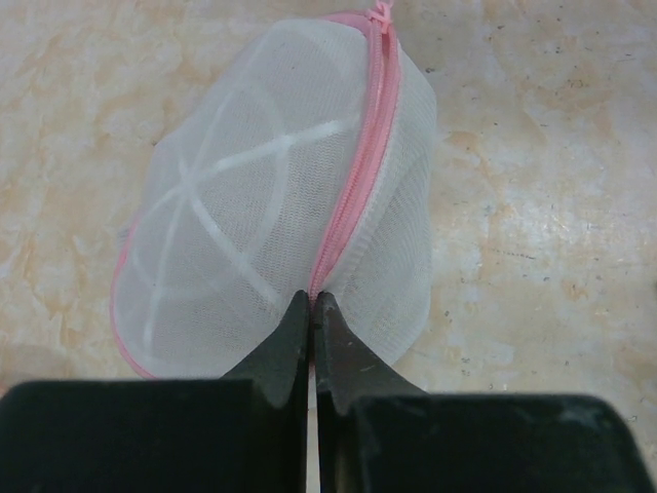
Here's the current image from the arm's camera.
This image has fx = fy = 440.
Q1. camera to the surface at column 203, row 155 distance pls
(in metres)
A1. In this image, the depth of the surface at column 203, row 155 is roughly 0.168 metres.

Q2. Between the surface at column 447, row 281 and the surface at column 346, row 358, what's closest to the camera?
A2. Depth-wise, of the surface at column 447, row 281 and the surface at column 346, row 358, the nearer is the surface at column 346, row 358.

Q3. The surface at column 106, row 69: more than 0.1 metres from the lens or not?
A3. Yes.

